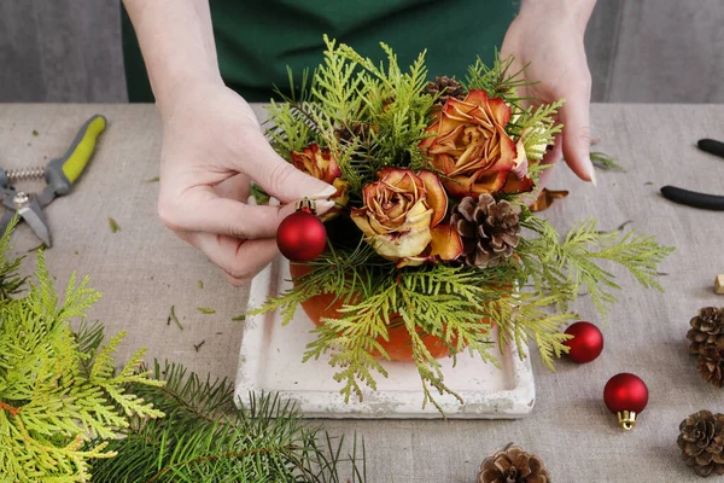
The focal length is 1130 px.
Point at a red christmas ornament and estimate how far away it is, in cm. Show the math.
Position in the image: (302, 233)
Opposite edges: (297, 261), (308, 199)
Size in pixels = sqrt((308 - 297)^2 + (261 - 199)^2) = 63 px
True size ≈ 4.6 cm
Depth = focal length * true size / size in pixels = 1130 * 4.6 / 63 = 82.5 cm
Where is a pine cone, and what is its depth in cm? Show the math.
Position in the image: (486, 230)
Opposite edges: (478, 197), (496, 265)
Size in pixels = sqrt((496 - 478)^2 + (265 - 197)^2) = 70 px
True size ≈ 5.4 cm
Depth = focal length * true size / size in pixels = 1130 * 5.4 / 70 = 87.2 cm
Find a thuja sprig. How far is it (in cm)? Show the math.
Position in the image: (583, 260)
Opposite edges: (519, 255), (672, 251)
Size in pixels = sqrt((672 - 519)^2 + (255 - 251)^2) = 153 px
True size ≈ 13.2 cm
Depth = focal length * true size / size in pixels = 1130 * 13.2 / 153 = 97.5 cm
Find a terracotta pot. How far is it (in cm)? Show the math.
Position in the image: (393, 329)
Opposite edges: (292, 279), (445, 356)
Size in pixels = sqrt((445 - 292)^2 + (356 - 279)^2) = 171 px
True size ≈ 14.5 cm
Depth = focal length * true size / size in pixels = 1130 * 14.5 / 171 = 95.8 cm
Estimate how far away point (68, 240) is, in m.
1.172
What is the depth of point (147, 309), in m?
1.102
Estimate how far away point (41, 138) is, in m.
1.300
